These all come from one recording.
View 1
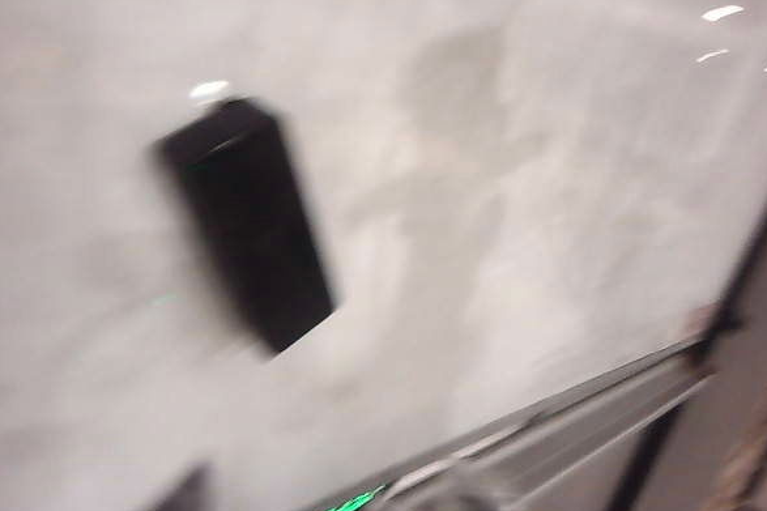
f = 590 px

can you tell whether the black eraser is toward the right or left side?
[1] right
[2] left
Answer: 2
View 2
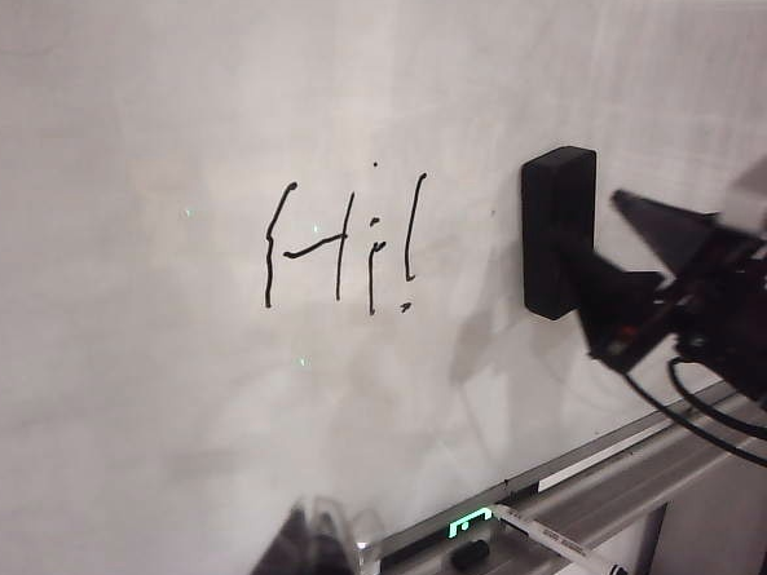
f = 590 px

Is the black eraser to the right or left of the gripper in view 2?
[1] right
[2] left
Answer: 1
